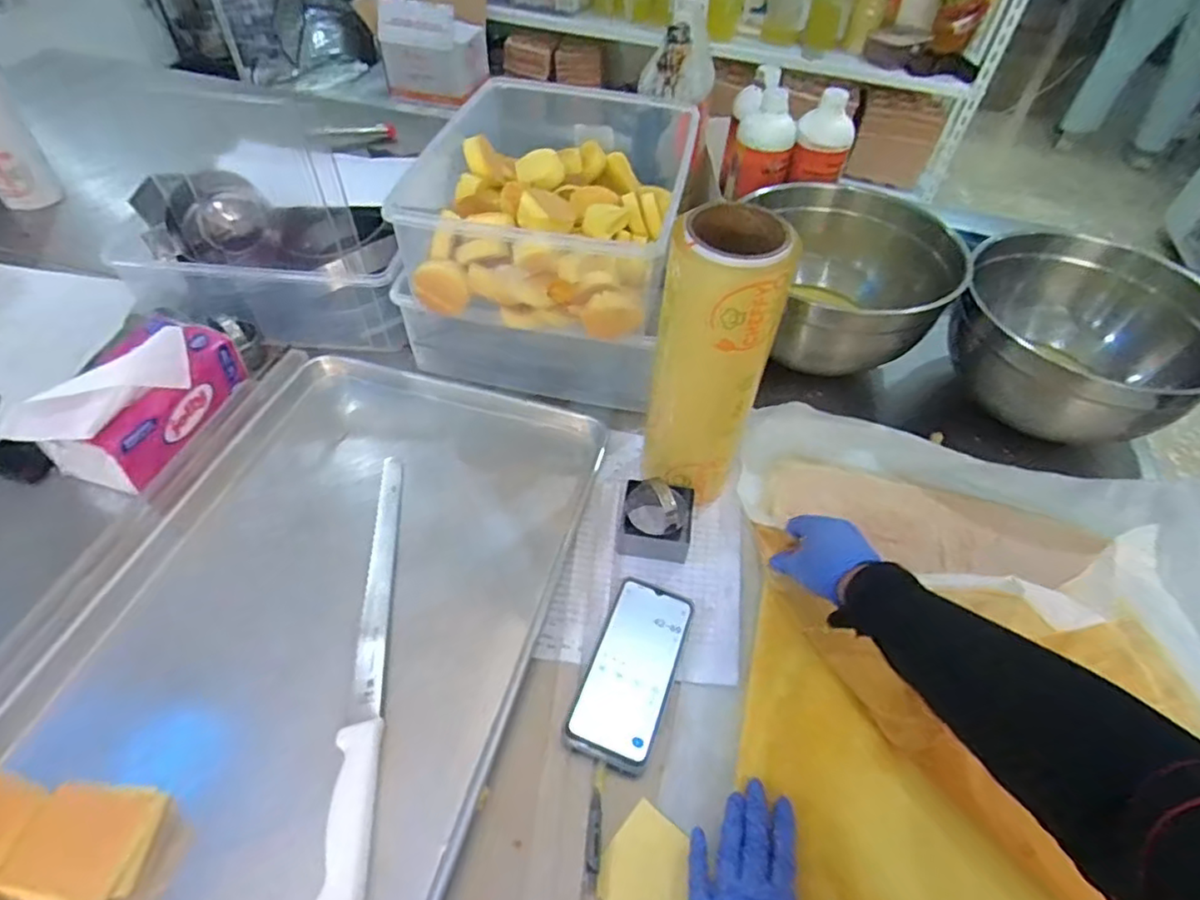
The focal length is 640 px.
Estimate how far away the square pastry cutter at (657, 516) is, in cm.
67.0
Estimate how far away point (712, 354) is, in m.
0.577
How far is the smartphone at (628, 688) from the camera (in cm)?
58.9
